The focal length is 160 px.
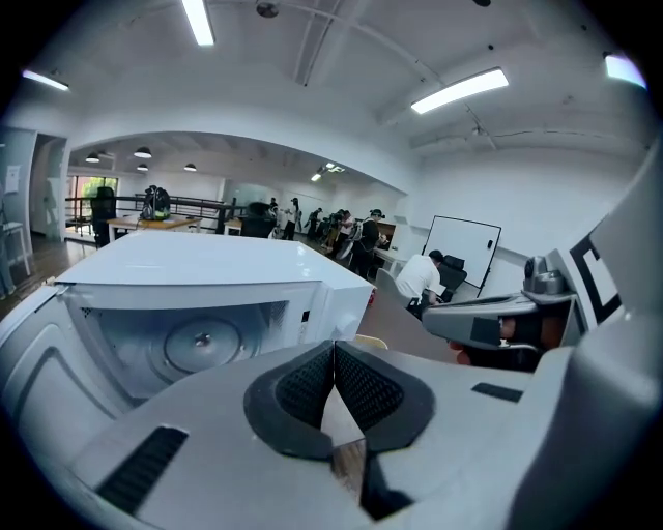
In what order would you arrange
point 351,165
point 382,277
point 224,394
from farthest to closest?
point 351,165
point 382,277
point 224,394

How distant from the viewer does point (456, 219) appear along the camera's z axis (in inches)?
84.78

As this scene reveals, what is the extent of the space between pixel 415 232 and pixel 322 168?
11.243ft

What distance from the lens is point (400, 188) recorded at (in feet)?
9.701

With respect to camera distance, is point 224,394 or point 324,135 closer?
point 224,394

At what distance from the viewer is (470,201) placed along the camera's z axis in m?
1.956

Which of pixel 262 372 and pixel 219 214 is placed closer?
pixel 262 372

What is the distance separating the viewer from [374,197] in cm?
401.1

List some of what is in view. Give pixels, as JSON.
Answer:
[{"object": "round glass turntable", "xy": [202, 341]}]

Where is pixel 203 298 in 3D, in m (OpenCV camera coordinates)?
(-0.143, 0.038, 0.142)

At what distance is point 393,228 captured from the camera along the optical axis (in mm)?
3552

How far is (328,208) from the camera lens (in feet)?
16.811

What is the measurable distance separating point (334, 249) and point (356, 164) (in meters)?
2.521

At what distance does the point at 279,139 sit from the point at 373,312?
2774mm

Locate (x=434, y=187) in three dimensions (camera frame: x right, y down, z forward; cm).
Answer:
(201.7, -152.7, 258.9)

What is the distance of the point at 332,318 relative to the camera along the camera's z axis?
0.789 feet

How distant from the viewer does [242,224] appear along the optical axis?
134.9 centimetres

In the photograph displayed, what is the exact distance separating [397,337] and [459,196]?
114.60 inches
